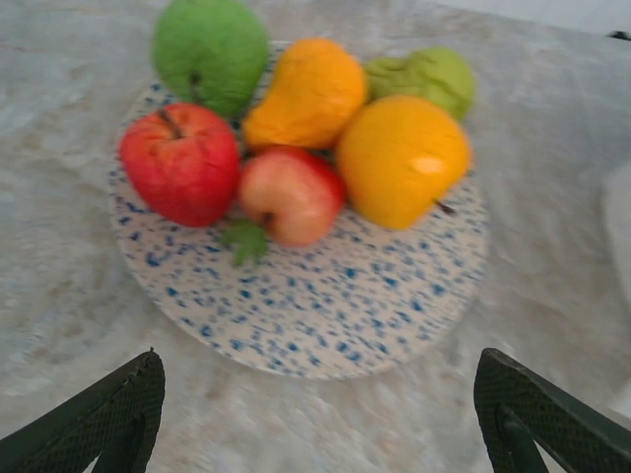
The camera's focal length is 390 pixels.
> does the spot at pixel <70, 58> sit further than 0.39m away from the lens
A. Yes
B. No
B
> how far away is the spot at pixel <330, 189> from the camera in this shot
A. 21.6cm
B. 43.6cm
A
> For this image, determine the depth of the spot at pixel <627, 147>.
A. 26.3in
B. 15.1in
B
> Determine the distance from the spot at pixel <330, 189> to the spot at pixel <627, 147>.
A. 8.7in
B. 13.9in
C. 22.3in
B
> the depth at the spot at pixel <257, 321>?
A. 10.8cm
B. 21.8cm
B
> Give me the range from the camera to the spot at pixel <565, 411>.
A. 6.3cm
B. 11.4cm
A
